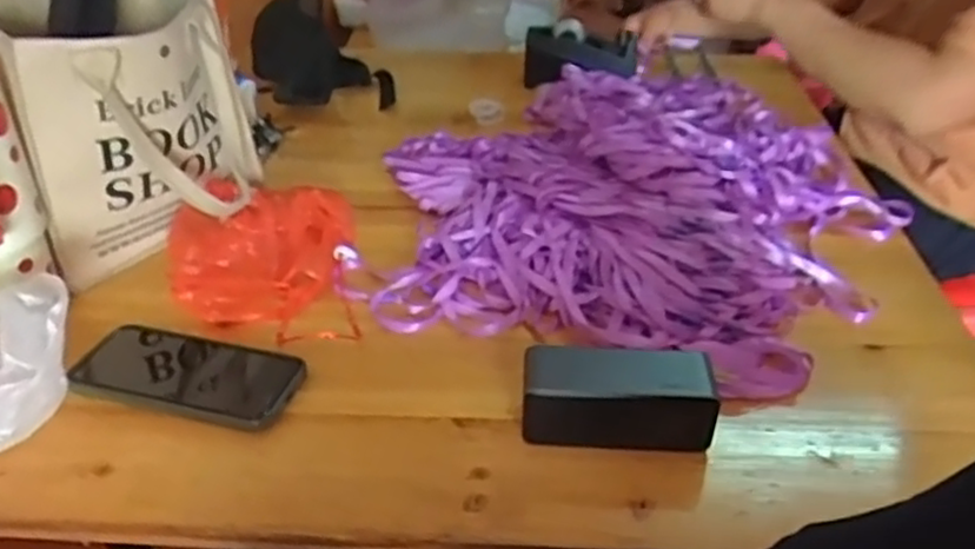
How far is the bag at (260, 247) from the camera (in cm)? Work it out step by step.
Endpoints: (168, 241), (353, 241)
True size: about 16.6 cm
Size in pixels = 353 - 168 = 185 px
Focal length: about 800 px
Depth = focal length * true size / size in pixels = 800 * 16.6 / 185 = 71.8 cm
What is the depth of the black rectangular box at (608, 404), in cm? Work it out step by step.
Endpoints: (523, 393), (719, 403)
True size: about 13.7 cm
Size in pixels = sqrt((719 - 523)^2 + (403 - 393)^2) = 196 px
Depth = focal length * true size / size in pixels = 800 * 13.7 / 196 = 55.9 cm
